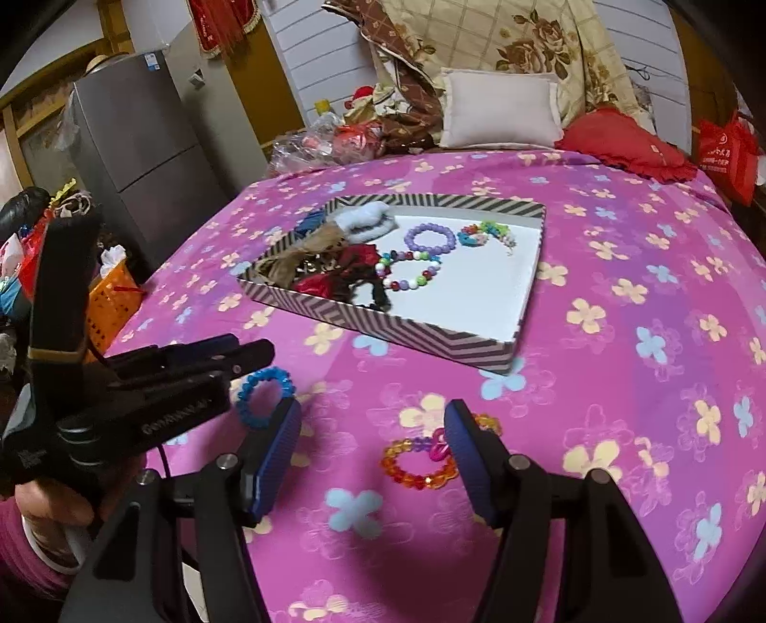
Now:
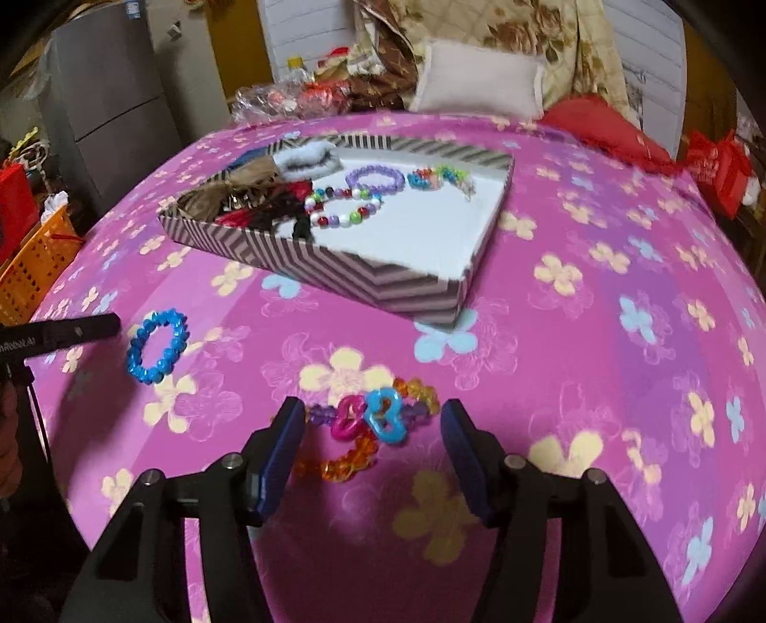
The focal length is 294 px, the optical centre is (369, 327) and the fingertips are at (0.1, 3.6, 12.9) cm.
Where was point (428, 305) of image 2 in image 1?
[489, 358]
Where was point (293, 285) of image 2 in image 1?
[381, 344]
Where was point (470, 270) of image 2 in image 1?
[518, 331]
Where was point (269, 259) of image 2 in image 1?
[359, 324]
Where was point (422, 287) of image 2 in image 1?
[485, 347]
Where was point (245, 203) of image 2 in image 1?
[319, 267]
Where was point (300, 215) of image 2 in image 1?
[375, 281]
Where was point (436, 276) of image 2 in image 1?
[495, 340]
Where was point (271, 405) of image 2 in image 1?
[380, 441]
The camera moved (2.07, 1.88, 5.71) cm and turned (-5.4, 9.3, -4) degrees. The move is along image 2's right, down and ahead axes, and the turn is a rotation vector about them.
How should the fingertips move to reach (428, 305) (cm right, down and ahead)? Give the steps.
Same point in image 1: (489, 358)
Lens distortion: too large to triangulate
Depth by eye ~ 14.6 cm
Right of the camera = (x - centre x) * depth / focal length = (428 - 369) * 14.6 / 294 = 2.9 cm
Down from the camera = (y - centre y) * depth / focal length = (305 - 327) * 14.6 / 294 = -1.1 cm
From the fingertips = (right, down, depth) - fingertips = (2.9, -1.1, 14.6) - (0.1, 3.6, 12.9) = (2.8, -4.7, 1.7) cm
Between the fingers? no
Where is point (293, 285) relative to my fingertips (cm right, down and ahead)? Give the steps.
Same point in image 1: (381, 344)
Lens distortion: small
Without the rotation = (381, 344) rotated by (5.4, -9.3, 4) degrees = (333, 315)
Shift in x = 333 - 293 = 40 px
Pixels from centre = 333 - 369 = -36 px
Depth = (focal length * move right - pixels from centre * move ahead) / shift = (294 * 2.07 - (-36) * 5.71) / 40 = (608.58 - (-205.56)) / 40 = 814.14 / 40 = 20.4 cm
Right of the camera ~ -5.4 cm
Down from the camera ~ -3.0 cm
From the fingertips = (right, down, depth) - fingertips = (-5.4, -3.0, 20.4) - (0.1, 3.6, 12.9) = (-5.5, -6.6, 7.5) cm
Between the fingers? no
